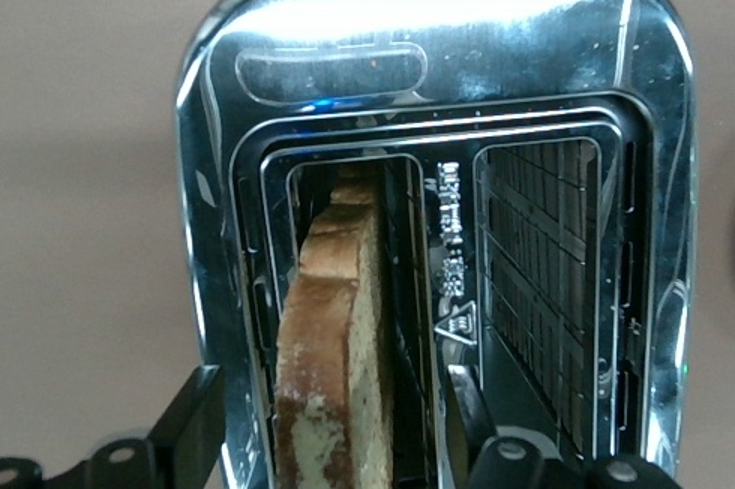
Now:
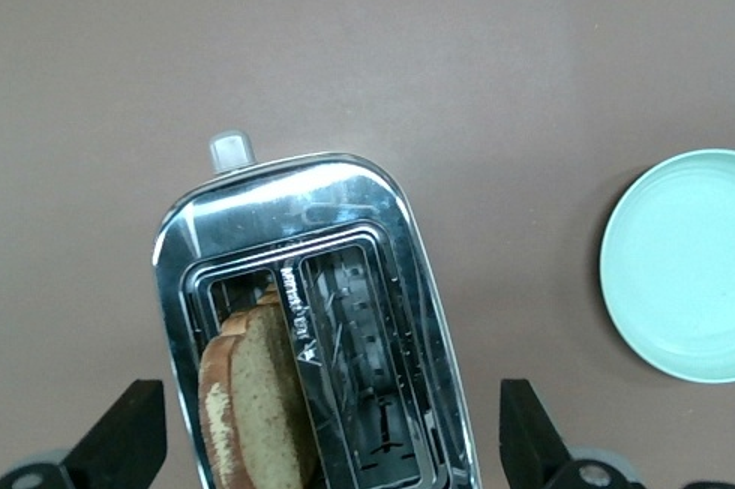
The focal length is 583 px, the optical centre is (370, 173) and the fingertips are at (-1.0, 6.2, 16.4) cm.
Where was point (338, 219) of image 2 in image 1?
[573, 84]
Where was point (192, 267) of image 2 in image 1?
[260, 131]
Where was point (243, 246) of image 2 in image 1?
[373, 106]
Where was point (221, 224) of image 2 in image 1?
[335, 50]
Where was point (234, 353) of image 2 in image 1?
[350, 328]
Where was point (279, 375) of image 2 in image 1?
[379, 336]
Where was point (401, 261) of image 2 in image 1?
[665, 185]
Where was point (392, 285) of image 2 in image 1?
[629, 222]
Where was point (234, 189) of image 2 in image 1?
out of view
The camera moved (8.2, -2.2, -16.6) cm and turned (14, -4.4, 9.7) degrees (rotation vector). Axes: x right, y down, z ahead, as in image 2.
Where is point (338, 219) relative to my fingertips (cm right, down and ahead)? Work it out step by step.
Match in image 1: (573, 84)
Lens distortion: small
Without the rotation = (573, 84) rotated by (-14, 4.4, -9.7) degrees = (615, 189)
Parallax in x = 615 − 338 = 277 px
Pixels from centre = 615 − 370 = 245 px
Depth = (focal length × move right − pixels from centre × move ahead) / parallax = (583 × 8.2 − 245 × (-16.6)) / 277 = (4780.6 − (-4067)) / 277 = 8847.6 / 277 = 31.9 cm
Right of the camera = (x − centre x) × depth / focal length = (338 − 370) × 31.9 / 583 = -1.8 cm
Down from the camera = (y − centre y) × depth / focal length = (219 − 173) × 31.9 / 583 = 2.5 cm
From the fingertips = (right, down, depth) − fingertips = (-1.8, 2.5, 31.9) − (-1.0, 6.2, 16.4) = (-0.8, -3.7, 15.5) cm
Between the fingers? no
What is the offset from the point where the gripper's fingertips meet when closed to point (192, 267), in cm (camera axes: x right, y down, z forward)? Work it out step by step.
Match in image 1: (260, 131)
Lens distortion: small
Without the rotation = (260, 131) rotated by (-14, 4.4, -9.7) degrees = (311, 289)
Parallax in x = 311 − 192 = 119 px
Pixels from centre = 311 − 370 = -59 px
Depth = (focal length × move right − pixels from centre × move ahead) / parallax = (583 × 8.2 − (-59) × (-16.6)) / 119 = (4780.6 − 979.4) / 119 = 3801.2 / 119 = 31.9 cm
Right of the camera = (x − centre x) × depth / focal length = (192 − 370) × 31.9 / 583 = -9.7 cm
Down from the camera = (y − centre y) × depth / focal length = (267 − 173) × 31.9 / 583 = 5.1 cm
From the fingertips = (right, down, depth) − fingertips = (-9.7, 5.1, 31.9) − (-1.0, 6.2, 16.4) = (-8.7, -1.1, 15.5) cm
Between the fingers? no
